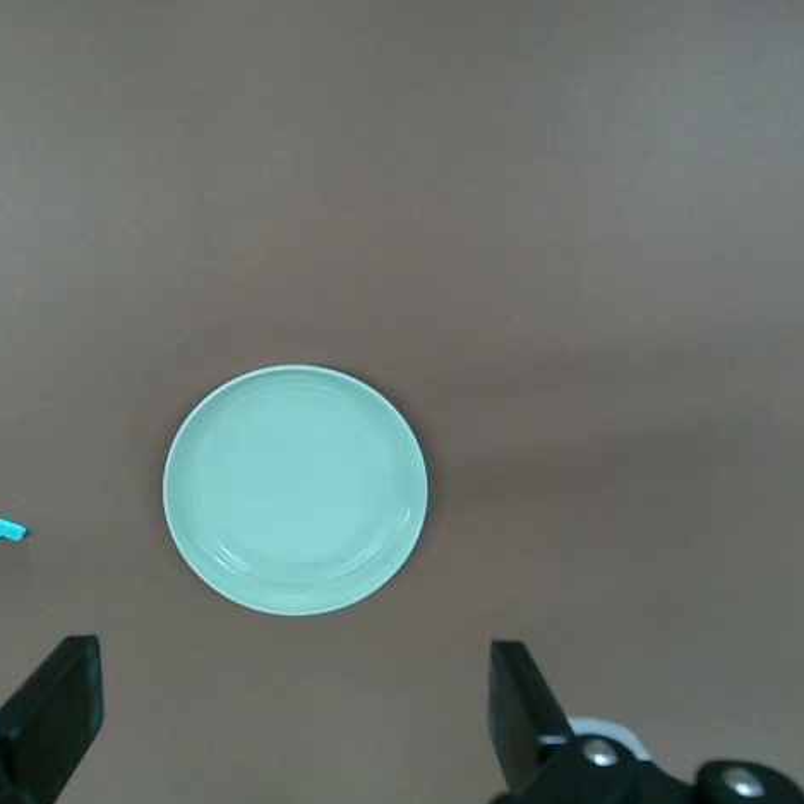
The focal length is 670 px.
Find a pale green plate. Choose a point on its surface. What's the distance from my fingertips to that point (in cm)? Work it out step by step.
Where the fingertips would meet: at (301, 655), depth ≈ 16.4 cm
Pale green plate: at (294, 484), depth ≈ 52.0 cm
Forward = object depth - fingertip depth = 52.0 - 16.4 = 35.6 cm
Right of the fingertips ≈ -2.9 cm
Down from the fingertips ≈ -0.5 cm
Straight-line distance = sqrt(forward^2 + right^2 + down^2) = sqrt(35.6^2 + (-2.9)^2 + (-0.5)^2) = 35.7 cm
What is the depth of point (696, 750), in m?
0.586
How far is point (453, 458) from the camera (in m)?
0.522
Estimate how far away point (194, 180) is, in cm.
46.9
